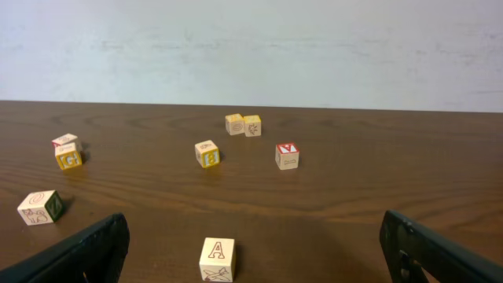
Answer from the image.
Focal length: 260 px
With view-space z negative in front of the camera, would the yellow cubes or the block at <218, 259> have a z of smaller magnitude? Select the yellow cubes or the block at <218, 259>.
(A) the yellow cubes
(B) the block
(B) the block
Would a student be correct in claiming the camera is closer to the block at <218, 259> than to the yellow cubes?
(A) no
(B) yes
(B) yes
